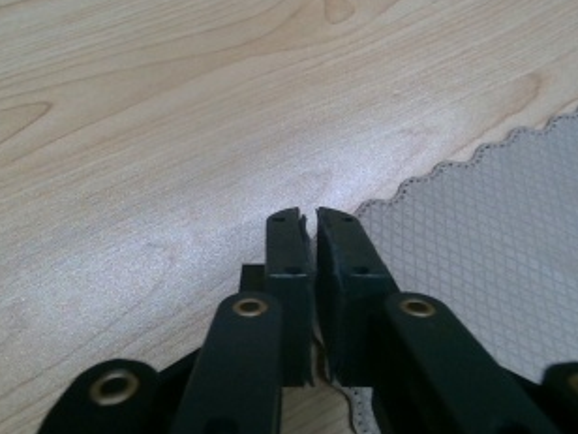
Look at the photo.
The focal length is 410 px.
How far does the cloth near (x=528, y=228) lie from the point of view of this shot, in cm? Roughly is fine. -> About 12 cm.
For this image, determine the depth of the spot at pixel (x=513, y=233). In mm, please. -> About 120 mm.
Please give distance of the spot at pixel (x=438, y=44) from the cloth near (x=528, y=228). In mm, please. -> About 70 mm.
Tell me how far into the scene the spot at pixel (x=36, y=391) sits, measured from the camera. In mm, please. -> About 96 mm.
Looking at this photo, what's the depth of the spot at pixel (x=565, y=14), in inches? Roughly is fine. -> About 6 in.
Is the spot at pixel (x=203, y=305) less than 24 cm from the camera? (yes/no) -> Yes.
